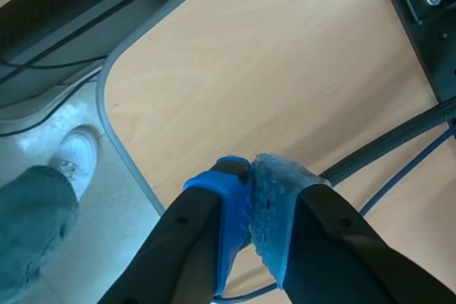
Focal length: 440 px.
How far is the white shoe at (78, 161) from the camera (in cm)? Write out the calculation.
Physical size ≈ 10.1 cm
Opposite edges: (58, 148), (93, 170)
Size in the image = √((93 - 58)² + (170 - 148)²) = 41 px
Depth = focal length · physical size / size in the image = 440 · 10.1 / 41 = 108.4 cm
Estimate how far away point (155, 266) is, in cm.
7.7
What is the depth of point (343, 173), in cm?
33.5
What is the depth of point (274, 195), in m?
0.115
